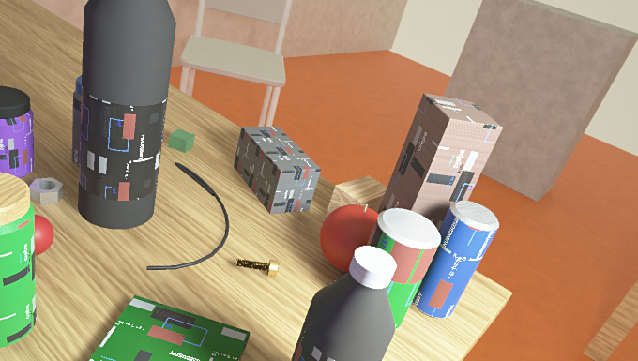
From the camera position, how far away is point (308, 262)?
62.3cm

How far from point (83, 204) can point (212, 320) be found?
21.7 cm

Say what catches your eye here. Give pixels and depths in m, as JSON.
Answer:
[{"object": "jar", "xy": [5, 126], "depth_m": 0.563}, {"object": "box", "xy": [440, 157], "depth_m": 0.562}, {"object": "block", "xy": [181, 141], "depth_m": 0.770}]

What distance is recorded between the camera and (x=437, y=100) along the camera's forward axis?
584 mm

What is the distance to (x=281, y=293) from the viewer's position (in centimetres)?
56.2

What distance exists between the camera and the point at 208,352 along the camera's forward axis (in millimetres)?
449

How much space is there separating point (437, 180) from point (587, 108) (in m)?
2.426

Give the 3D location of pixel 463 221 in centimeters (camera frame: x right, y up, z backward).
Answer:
(14.9, -4.3, -53.6)

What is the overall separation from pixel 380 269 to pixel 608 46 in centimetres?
265.8

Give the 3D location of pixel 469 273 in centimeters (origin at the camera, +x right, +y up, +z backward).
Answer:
(16.3, -10.1, -56.4)

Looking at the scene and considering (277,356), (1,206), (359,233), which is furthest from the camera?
(359,233)

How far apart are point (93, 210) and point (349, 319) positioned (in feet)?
1.166

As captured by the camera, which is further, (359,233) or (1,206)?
(359,233)

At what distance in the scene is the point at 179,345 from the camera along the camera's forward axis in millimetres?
446

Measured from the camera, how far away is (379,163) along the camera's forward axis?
2.807 meters

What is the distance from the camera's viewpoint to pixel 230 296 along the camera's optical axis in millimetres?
535

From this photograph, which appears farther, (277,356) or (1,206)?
(277,356)

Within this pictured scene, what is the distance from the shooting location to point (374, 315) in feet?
1.163
